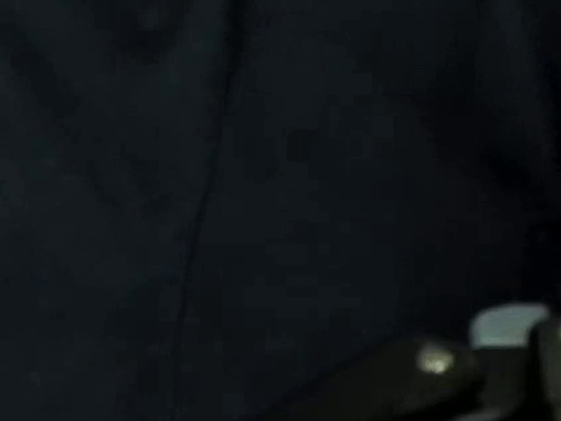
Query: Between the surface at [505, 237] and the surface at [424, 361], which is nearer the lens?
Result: the surface at [424, 361]
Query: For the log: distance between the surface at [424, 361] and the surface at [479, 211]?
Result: 0.063 m
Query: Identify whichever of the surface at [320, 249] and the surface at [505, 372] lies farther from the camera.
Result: the surface at [320, 249]
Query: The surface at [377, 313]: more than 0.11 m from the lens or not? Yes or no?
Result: yes
